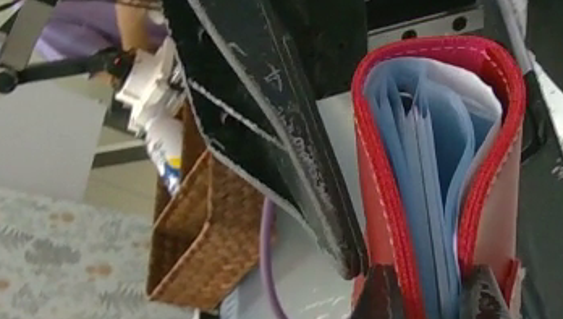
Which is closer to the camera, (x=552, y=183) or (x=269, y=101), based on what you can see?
(x=269, y=101)

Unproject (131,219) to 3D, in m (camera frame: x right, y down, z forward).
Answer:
(-0.497, 0.209, 2.580)

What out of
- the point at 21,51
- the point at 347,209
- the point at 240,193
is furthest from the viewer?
the point at 21,51

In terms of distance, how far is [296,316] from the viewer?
0.694m

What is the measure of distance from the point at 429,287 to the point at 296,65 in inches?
3.13

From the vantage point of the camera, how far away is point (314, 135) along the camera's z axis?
178 mm

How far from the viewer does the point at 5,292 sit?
7.398ft

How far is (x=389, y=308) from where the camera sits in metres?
0.109

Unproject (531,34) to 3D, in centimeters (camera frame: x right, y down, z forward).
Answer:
(8.6, -4.4, 23.2)

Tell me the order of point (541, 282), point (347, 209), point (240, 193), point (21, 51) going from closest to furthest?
point (347, 209) → point (541, 282) → point (240, 193) → point (21, 51)

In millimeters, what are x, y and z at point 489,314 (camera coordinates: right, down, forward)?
(31, 23, 101)

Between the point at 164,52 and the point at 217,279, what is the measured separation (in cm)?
74.8

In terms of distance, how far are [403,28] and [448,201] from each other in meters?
0.124

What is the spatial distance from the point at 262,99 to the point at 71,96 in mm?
2675

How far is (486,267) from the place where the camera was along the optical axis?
0.411 feet

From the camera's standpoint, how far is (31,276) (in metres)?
2.313

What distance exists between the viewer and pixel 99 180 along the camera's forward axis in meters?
2.732

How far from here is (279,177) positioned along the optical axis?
212 millimetres

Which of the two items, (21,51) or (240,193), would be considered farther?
(21,51)

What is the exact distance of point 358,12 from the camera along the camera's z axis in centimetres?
22.6

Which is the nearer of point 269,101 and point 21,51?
point 269,101

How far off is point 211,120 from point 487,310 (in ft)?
0.460

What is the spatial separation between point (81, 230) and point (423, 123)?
2.457 meters
